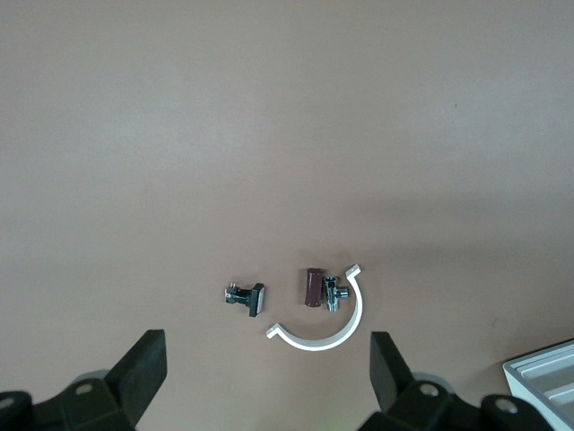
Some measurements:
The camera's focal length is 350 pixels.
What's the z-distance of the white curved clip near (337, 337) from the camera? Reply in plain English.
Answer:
Close to 60.5 cm.
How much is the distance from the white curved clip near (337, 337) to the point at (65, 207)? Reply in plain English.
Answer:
It's about 51.7 cm.
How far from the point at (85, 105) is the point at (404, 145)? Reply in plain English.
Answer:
Estimated: 52.3 cm.
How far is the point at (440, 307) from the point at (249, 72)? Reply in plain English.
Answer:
Approximately 51.3 cm.
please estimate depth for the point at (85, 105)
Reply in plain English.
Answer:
56.0 cm.
